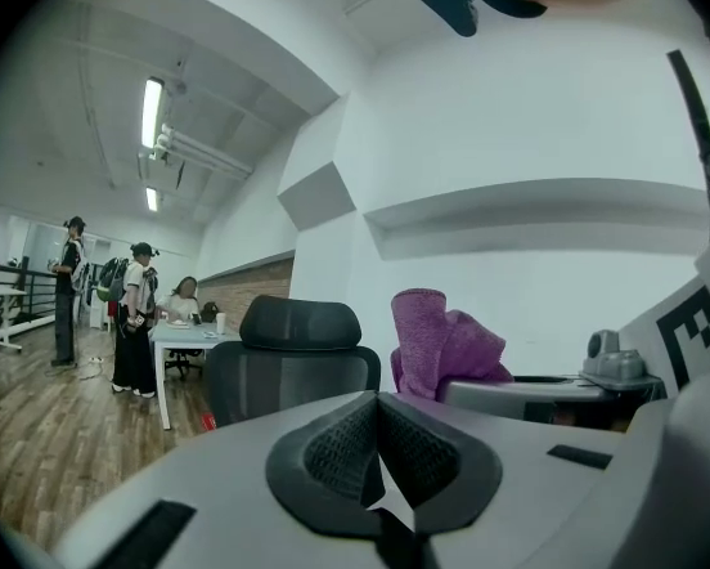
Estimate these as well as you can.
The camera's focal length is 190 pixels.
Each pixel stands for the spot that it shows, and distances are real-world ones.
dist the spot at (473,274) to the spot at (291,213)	894 mm
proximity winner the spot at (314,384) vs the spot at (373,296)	the spot at (314,384)
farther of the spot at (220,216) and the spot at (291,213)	the spot at (220,216)
